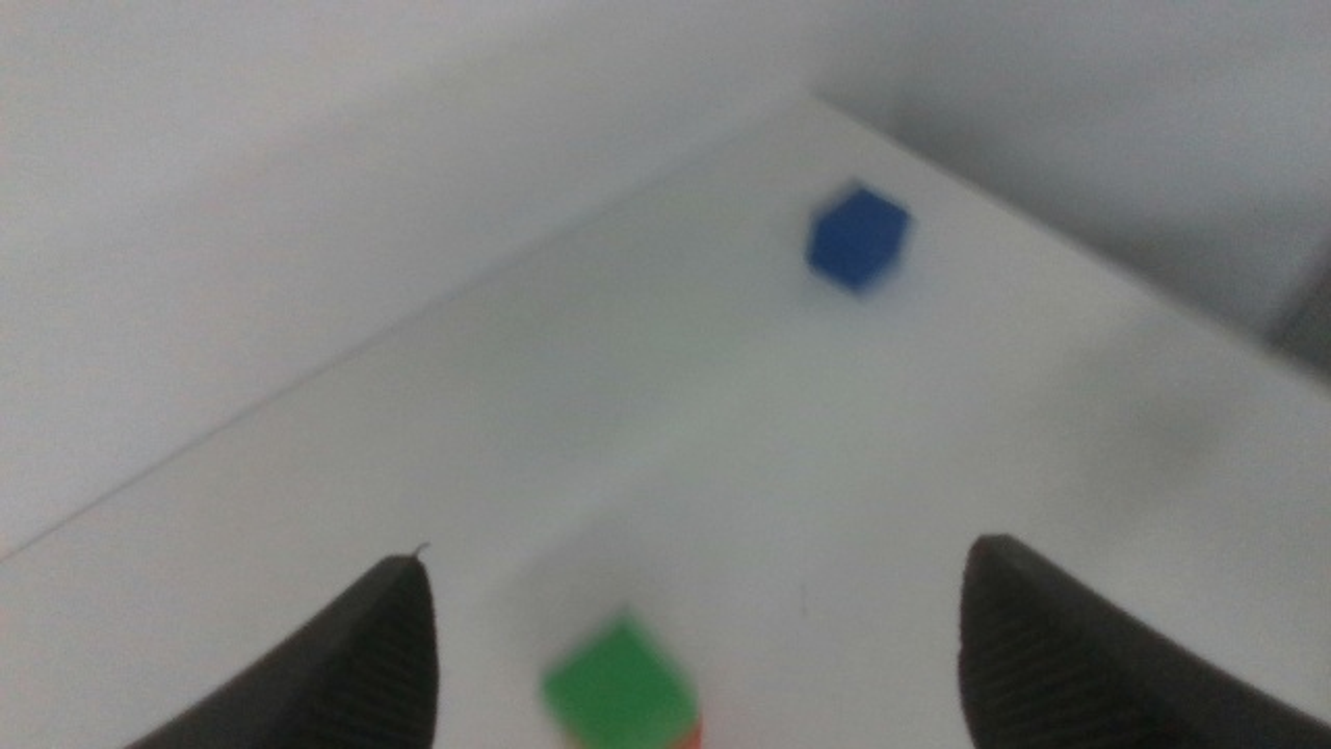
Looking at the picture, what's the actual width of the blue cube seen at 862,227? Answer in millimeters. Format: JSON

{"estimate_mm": 60}

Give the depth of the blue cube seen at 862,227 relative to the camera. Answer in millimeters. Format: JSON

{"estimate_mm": 656}

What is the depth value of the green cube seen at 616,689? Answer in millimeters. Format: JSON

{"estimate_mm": 404}

